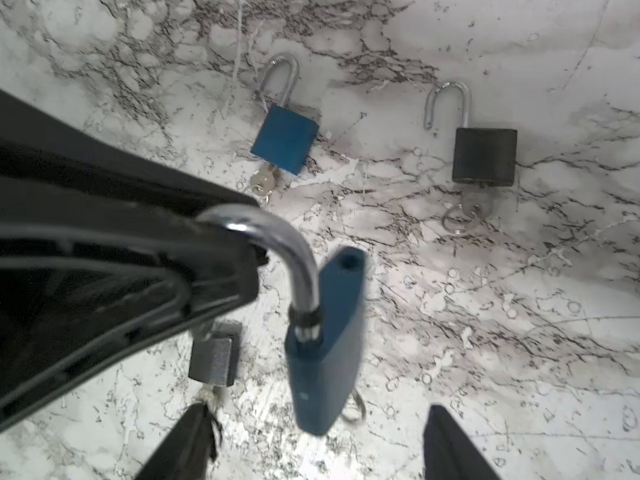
(1) On which side of the gripper's jaws does the small black padlock at (485,146) appear in the photo, left or right?
Solution: right
(2) Based on this photo, does the end effector appear left of the blue padlock at (287,134)?
Solution: no
(3) Is advancing the gripper 0.085 meters enough to take its fingertips past the blue padlock at (287,134)?
Solution: no
